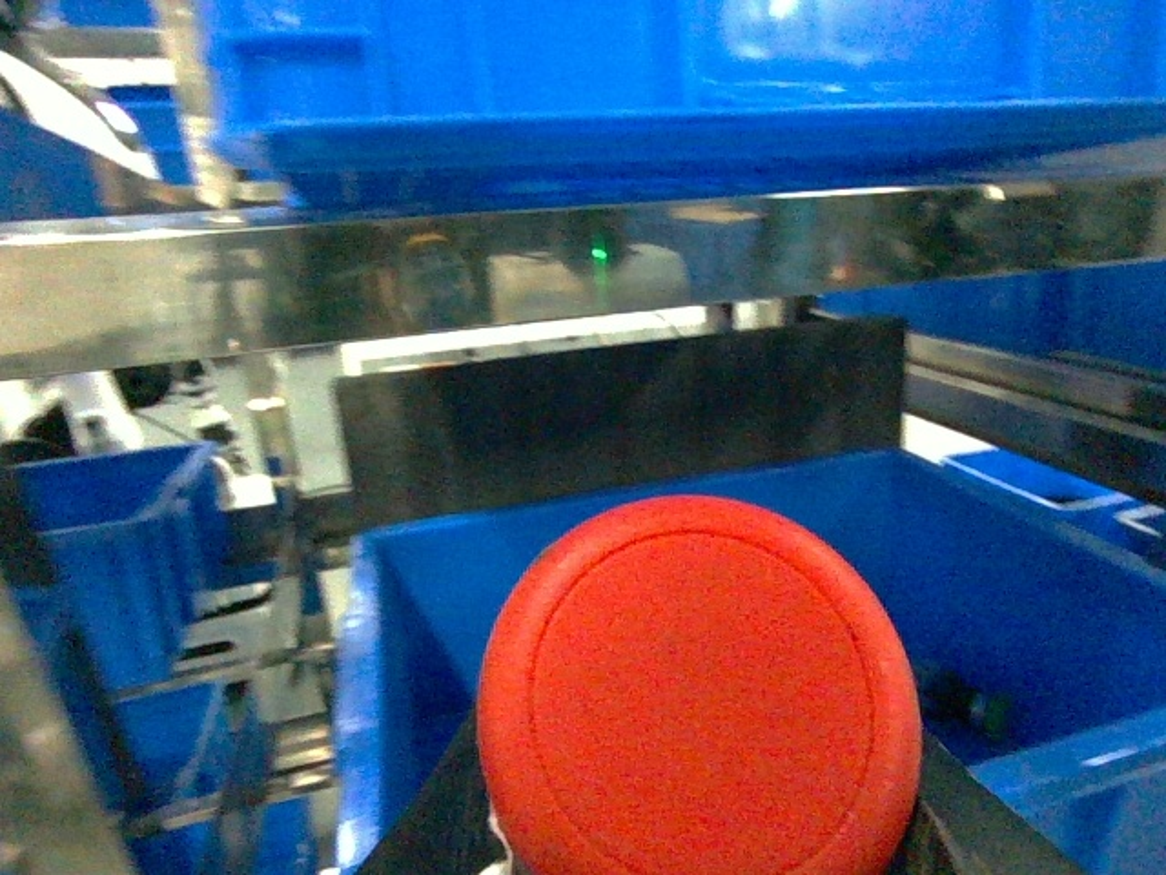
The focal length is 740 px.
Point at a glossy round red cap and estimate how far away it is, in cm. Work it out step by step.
Location: (702, 689)
Edges: (480, 685), (915, 685)
Apparent size = 915 - 480 = 435 px
Real size: about 4.0 cm
Depth = focal length * real size / apparent size = 740 * 4.0 / 435 = 6.8 cm
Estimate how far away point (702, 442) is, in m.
0.598
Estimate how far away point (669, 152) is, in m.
0.241
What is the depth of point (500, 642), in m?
0.067
